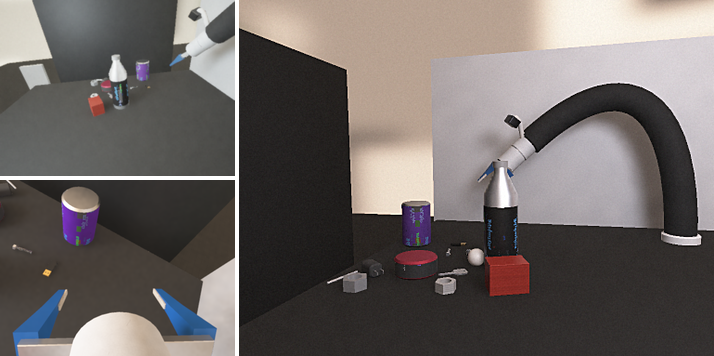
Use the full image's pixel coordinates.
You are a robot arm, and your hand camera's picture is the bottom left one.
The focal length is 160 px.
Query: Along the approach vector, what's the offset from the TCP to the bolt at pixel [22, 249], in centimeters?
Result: 17.2
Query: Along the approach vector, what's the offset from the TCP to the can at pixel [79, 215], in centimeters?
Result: 14.2
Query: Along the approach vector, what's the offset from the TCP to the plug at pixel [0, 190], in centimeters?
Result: 27.1
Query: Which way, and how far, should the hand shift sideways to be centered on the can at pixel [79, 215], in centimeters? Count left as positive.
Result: 4.9
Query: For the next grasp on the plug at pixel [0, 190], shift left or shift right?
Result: left
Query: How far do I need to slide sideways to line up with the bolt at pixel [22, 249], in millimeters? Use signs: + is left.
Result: 176
